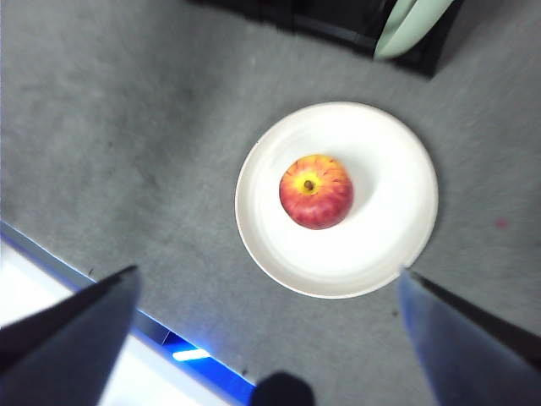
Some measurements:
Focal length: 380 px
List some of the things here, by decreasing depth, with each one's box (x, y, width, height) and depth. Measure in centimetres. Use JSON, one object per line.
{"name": "black dish rack", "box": [191, 0, 272, 77], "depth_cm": 43.9}
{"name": "white plate", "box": [235, 102, 203, 197], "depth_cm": 39.3}
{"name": "red apple", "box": [279, 155, 74, 75], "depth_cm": 35.4}
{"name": "pale green plate", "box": [374, 0, 80, 59], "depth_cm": 29.0}

